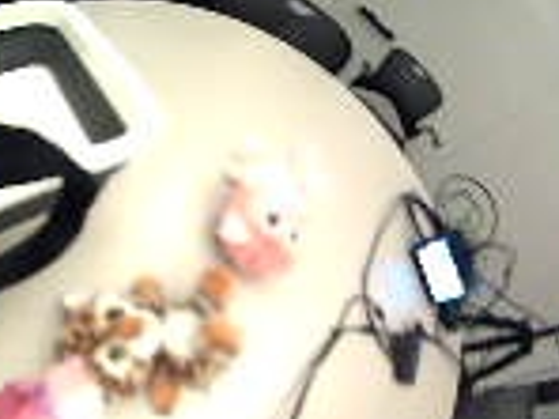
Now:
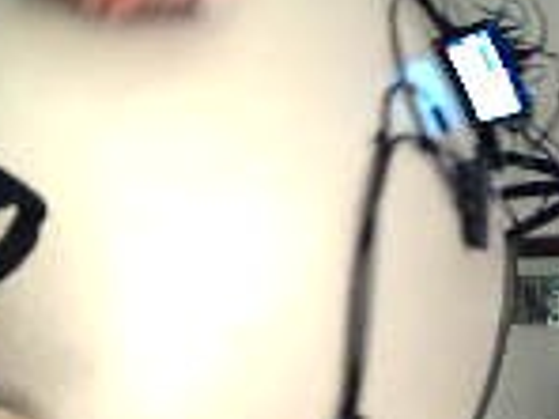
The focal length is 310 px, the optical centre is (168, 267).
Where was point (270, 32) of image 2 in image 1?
[293, 273]
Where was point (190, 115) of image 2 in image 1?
[255, 315]
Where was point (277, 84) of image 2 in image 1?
[290, 301]
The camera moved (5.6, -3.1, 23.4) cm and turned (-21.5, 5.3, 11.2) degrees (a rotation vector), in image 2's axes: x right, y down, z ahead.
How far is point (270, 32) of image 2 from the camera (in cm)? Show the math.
Match in image 1: (293, 273)
Lens distortion: too large to triangulate
Depth by eye ≈ 13.4 cm
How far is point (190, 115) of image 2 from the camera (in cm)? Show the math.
Match in image 1: (255, 315)
Lens distortion: too large to triangulate
Depth by eye ≈ 11.6 cm
